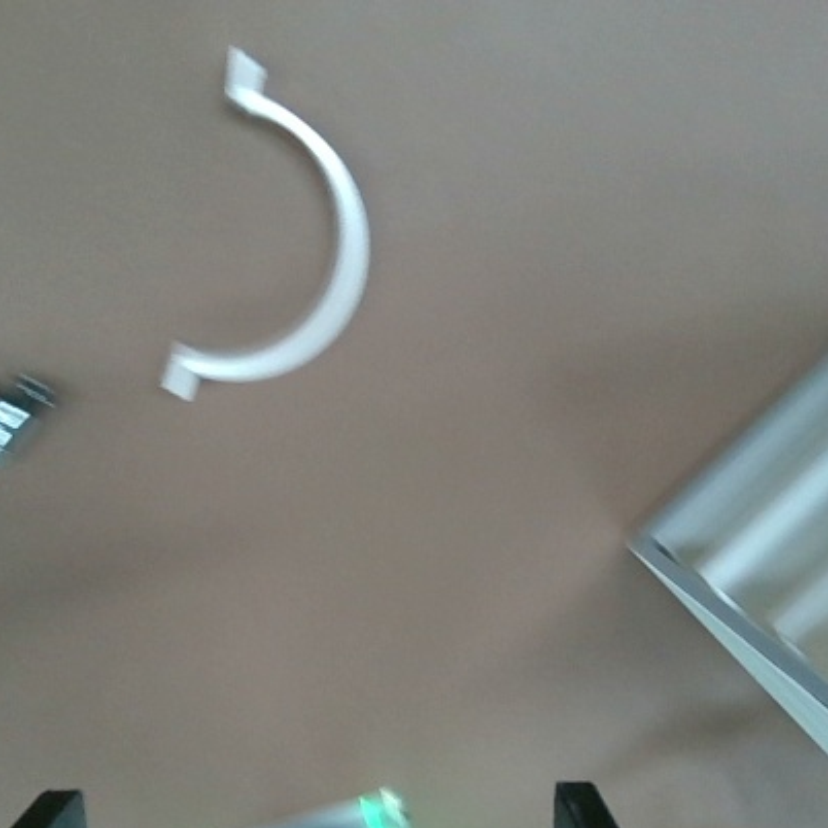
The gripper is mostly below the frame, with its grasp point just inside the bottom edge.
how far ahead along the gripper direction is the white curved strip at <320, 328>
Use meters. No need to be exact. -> 0.35 meters
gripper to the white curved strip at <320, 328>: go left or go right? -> Left
